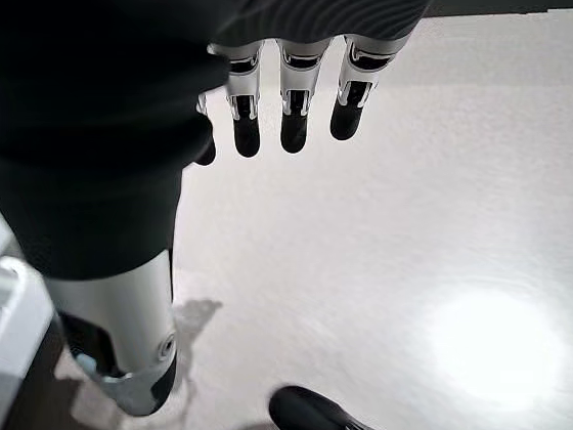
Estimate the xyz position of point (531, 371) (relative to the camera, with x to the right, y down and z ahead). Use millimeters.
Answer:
(358, 229, 465)

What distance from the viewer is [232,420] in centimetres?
49.6

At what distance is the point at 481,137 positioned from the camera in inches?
24.24

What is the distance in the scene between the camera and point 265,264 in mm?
590

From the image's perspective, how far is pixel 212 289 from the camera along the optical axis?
1.925 ft

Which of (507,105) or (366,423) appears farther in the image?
(507,105)

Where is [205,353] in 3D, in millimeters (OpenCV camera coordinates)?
(-143, 245, 542)

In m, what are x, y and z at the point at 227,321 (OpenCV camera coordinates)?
(-0.106, 0.194, 0.558)

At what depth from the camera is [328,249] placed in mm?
581

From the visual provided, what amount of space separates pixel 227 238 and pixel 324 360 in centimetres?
28.7

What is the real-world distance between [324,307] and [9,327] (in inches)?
18.22

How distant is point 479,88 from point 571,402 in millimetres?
565

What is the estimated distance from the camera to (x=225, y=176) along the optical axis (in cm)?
68.7

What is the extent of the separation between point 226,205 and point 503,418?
57.1 centimetres

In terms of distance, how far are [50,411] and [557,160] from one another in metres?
1.007

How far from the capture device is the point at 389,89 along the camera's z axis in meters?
0.703

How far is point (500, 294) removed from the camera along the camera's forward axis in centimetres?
50.7

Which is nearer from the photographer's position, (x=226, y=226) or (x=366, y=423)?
(x=366, y=423)

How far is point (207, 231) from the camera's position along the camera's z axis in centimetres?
63.7

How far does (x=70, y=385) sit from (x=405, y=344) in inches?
23.48
